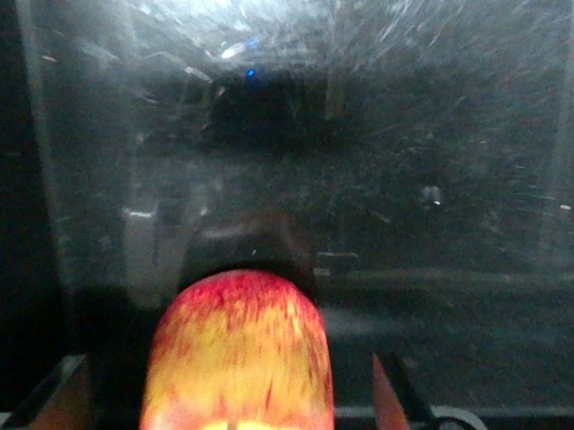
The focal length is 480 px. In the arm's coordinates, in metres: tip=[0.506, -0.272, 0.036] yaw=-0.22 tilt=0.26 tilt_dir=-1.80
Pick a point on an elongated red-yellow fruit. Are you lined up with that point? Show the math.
Elongated red-yellow fruit: pixel (238, 400)
Going straight down, the gripper lands at: (234, 364)
Error right in the picture ~ 0.002 m
Error up in the picture ~ 0.001 m
Picture right, in the arm's axes = (cos(yaw), sin(yaw)) = (cos(-0.22), sin(-0.22)) = (0.976, -0.218)
Picture up, in the arm's axes = (-sin(yaw), cos(yaw)) = (0.218, 0.976)
Move = error right * picture right + error up * picture up = 0.002 * (0.976, -0.218) + 0.001 * (0.218, 0.976) = (0.002, 0.001) m
New position = tip + move = (0.506, -0.272) + (0.002, 0.001) = (0.508, -0.271) m
Distance to move = sqrt(0.002**2 + 0.001**2) = 0.002 m
Lined up (within 0.02 m)? 0.002 < 0.02, so yes
